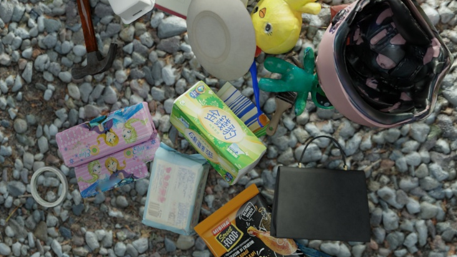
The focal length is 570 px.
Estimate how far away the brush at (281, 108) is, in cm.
111.9
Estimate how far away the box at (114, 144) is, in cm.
125.0
